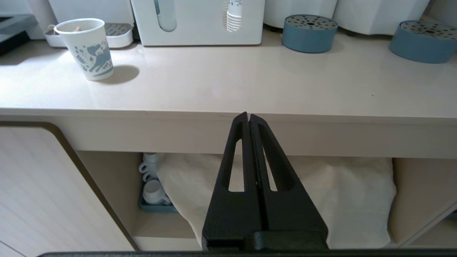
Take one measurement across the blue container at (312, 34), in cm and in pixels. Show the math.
True size ≈ 10.8 cm
Edges: (283, 30), (333, 37)
Size in the image = √((333 - 283)² + (37 - 30)²) = 50 px
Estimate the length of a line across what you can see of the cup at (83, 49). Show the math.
True size ≈ 10.4 cm
Edges: (77, 19), (90, 80)
Size in the image = √((90 - 77)² + (80 - 19)²) = 62 px
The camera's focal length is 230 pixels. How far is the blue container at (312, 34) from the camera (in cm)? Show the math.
Distance = focal length · true size / size in the image = 230 · 10.8 / 50 = 49.7 cm
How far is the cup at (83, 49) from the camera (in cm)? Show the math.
Distance = focal length · true size / size in the image = 230 · 10.4 / 62 = 38.6 cm
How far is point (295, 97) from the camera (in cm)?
38.3
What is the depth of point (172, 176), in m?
0.673
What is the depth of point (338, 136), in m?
0.381
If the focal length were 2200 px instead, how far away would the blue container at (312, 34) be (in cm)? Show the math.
Distance = focal length · true size / size in the image = 2200 · 10.8 / 50 = 475.2 cm
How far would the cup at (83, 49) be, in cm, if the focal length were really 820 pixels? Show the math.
Distance = focal length · true size / size in the image = 820 · 10.4 / 62 = 137.5 cm
